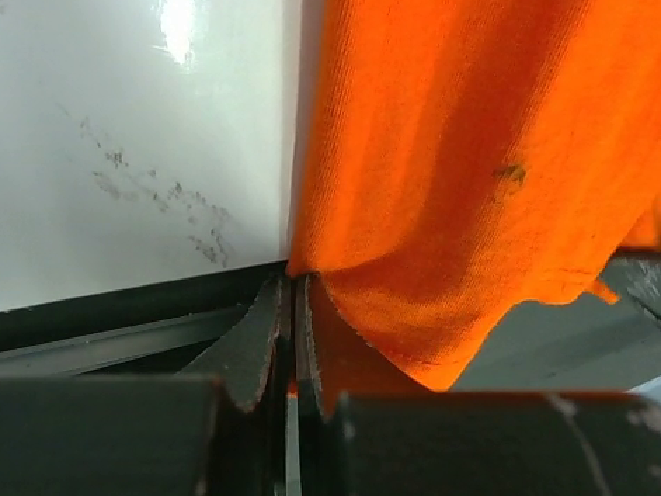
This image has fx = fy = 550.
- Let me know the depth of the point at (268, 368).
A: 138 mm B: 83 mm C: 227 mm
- B
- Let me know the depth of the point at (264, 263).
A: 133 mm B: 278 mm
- A
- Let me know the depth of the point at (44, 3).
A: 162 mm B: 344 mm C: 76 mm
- C
